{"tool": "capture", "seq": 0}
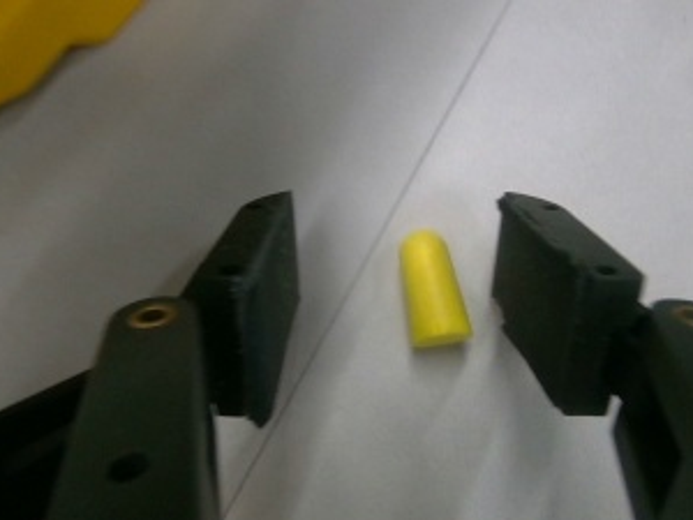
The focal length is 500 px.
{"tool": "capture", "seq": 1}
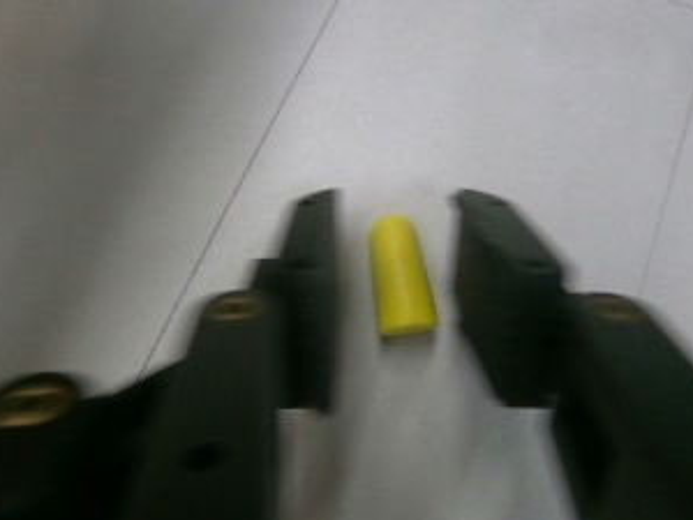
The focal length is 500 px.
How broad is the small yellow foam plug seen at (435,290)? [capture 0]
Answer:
Approximately 11 mm.
